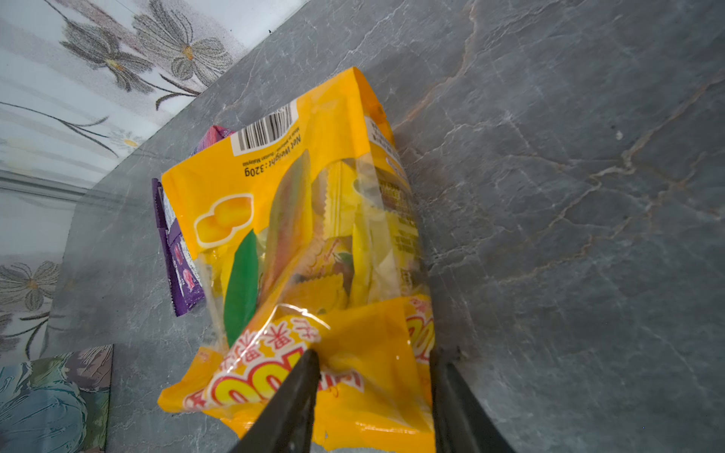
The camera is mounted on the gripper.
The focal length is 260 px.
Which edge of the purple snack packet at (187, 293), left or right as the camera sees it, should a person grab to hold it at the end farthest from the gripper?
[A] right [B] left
B
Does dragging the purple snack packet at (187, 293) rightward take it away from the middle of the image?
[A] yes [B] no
B
